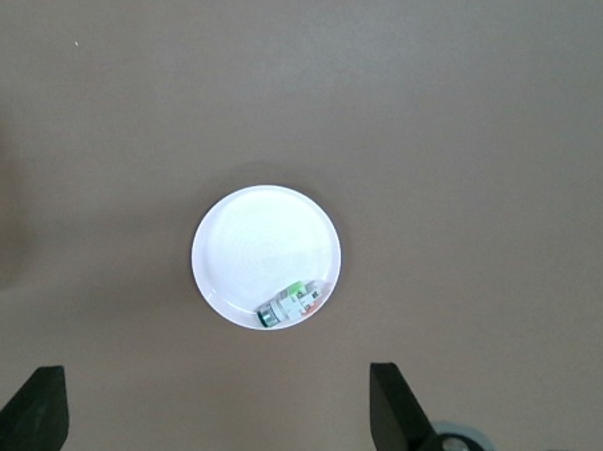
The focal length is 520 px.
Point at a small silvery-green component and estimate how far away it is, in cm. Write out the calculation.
Location: (294, 301)
Opposite edges: (259, 319), (324, 287)
Span in pixels = √((324 − 259)² + (319 − 287)²) = 72 px
Physical span ≈ 9.0 cm
Depth = focal length × physical span ÷ span in pixels = 520 × 9.0 ÷ 72 = 65.0 cm
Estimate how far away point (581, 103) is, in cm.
62.1
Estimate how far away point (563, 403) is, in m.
0.676
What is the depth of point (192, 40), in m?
0.618
